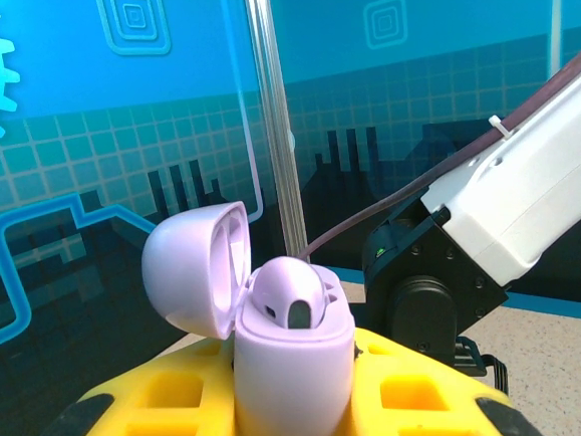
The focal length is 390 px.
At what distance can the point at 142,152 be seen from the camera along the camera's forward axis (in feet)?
2.040

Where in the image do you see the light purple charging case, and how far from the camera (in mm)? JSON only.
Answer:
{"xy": [292, 363], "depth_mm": 57}

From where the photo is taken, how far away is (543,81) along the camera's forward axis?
56.1 centimetres

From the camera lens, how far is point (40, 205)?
0.507m

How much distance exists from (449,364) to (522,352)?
405mm

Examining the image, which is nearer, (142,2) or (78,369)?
(78,369)

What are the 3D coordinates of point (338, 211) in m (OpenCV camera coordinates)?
(0.104, -0.014, 0.845)

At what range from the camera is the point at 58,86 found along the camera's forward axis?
0.519m

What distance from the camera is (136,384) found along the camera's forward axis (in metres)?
0.066

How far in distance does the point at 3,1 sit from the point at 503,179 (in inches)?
23.02

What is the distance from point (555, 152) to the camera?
188mm

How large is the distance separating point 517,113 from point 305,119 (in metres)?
0.632

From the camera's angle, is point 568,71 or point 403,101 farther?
point 403,101

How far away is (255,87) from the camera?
0.815 m

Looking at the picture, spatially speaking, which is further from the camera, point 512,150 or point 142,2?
point 142,2

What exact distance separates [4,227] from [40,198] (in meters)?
0.055

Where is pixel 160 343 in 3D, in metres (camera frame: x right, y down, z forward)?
(-0.220, 0.210, 0.656)

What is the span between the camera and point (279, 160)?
2.814 ft
